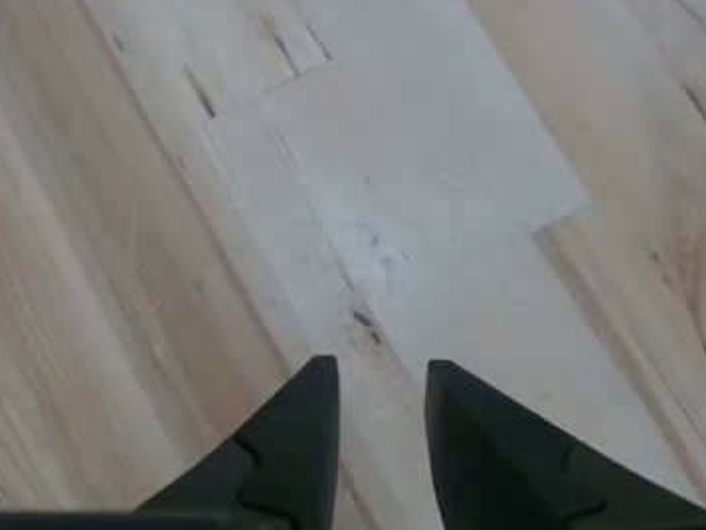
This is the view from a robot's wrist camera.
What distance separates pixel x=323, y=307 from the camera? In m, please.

0.170 meters

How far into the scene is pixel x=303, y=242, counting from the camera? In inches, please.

6.8 inches

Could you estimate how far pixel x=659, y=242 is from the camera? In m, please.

0.185 meters

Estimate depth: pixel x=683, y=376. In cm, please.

17.8 centimeters

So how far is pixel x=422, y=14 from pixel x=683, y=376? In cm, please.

12.5 centimeters

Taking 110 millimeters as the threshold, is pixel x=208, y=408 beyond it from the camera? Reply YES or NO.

YES

